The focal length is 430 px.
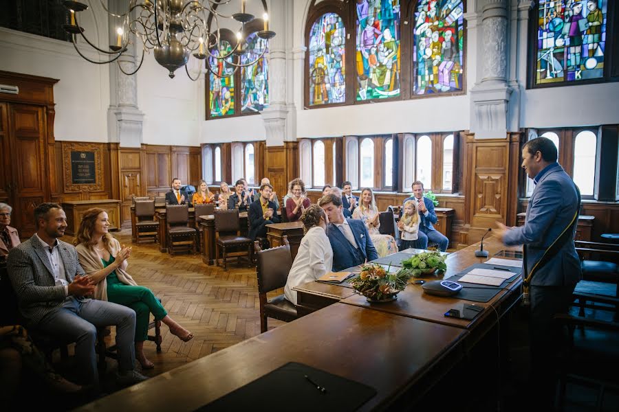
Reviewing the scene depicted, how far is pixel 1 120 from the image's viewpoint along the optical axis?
32.0 feet

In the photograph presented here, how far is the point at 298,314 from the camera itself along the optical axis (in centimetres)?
297

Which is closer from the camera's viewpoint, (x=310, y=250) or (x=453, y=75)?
(x=310, y=250)

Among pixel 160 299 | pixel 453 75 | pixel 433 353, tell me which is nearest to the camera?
pixel 433 353

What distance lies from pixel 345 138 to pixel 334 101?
101 centimetres

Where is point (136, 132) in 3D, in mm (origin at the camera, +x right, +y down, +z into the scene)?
(-4927, -2086, 12125)

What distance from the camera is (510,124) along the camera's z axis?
8055 millimetres

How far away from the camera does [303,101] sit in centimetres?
1110

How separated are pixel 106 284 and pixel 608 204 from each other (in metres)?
7.77

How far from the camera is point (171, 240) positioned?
8.07 meters

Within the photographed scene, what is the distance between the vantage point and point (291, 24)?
435 inches

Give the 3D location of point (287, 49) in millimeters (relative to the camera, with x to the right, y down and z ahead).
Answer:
(-564, -4072, 11078)

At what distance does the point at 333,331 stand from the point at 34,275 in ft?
7.04

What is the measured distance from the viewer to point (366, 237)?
4.07 meters

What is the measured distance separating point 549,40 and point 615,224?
11.4ft

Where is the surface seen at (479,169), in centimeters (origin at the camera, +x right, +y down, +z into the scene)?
(331, -72, 832)

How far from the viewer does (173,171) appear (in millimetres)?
13391

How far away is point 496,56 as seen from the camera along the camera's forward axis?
25.9 feet

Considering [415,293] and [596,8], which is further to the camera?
[596,8]

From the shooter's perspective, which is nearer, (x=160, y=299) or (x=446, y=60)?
(x=160, y=299)

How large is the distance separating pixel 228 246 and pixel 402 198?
437cm

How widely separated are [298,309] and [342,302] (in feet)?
1.61

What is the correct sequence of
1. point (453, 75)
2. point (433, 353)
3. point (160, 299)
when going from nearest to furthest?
point (433, 353), point (160, 299), point (453, 75)
